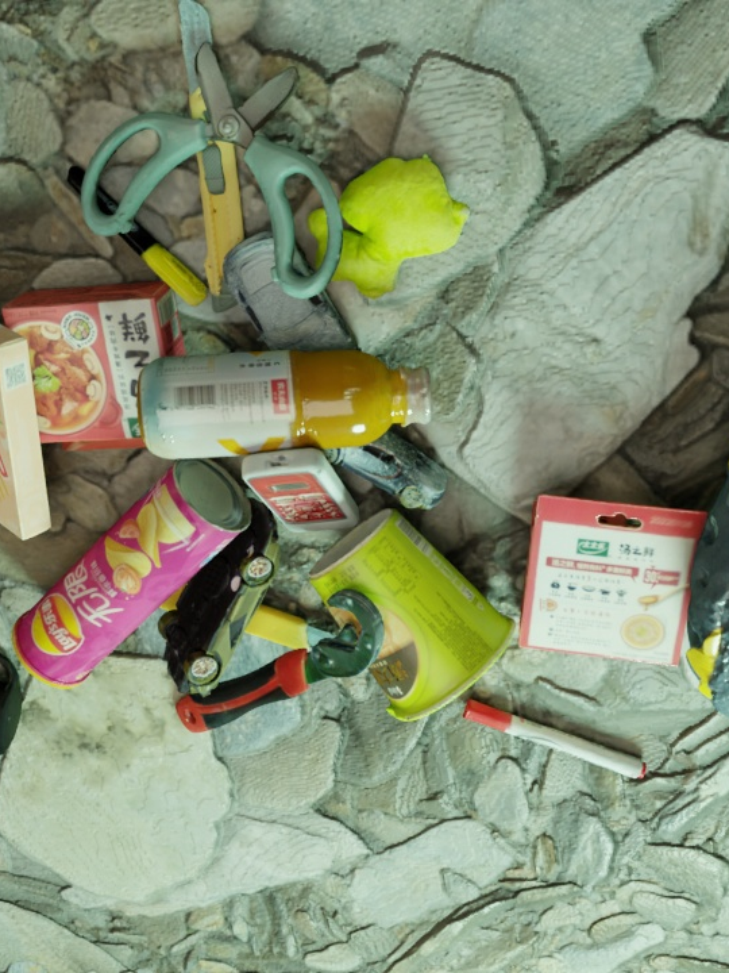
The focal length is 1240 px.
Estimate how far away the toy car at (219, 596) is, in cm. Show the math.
Edge pixels: (268, 508), (172, 679)
True size parallel to the image plane ≈ 14.5 cm
Size in pixels = sqrt((268 - 172)^2 + (679 - 508)^2) = 196 px
Distance from the camera = focal length * true size / size in pixels = 1240 * 14.5 / 196 = 91.7 cm
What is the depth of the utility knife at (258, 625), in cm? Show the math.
Edge pixels: (164, 603), (331, 637)
True size parallel to the image plane ≈ 13.3 cm
Size in pixels = sqrt((331 - 164)^2 + (637 - 603)^2) = 170 px
Distance from the camera = focal length * true size / size in pixels = 1240 * 13.3 / 170 = 97.0 cm
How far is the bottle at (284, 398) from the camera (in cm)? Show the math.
Edge pixels: (139, 411), (430, 391)
True size parallel to the image plane ≈ 19.1 cm
Size in pixels = sqrt((430 - 139)^2 + (411 - 391)^2) = 292 px
Distance from the camera = focal length * true size / size in pixels = 1240 * 19.1 / 292 = 81.1 cm
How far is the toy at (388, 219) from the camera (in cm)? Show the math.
Edge pixels: (317, 258), (439, 169)
True size parallel to the image plane ≈ 9.7 cm
Size in pixels = sqrt((439 - 317)^2 + (258 - 169)^2) = 151 px
Distance from the camera = focal length * true size / size in pixels = 1240 * 9.7 / 151 = 79.7 cm
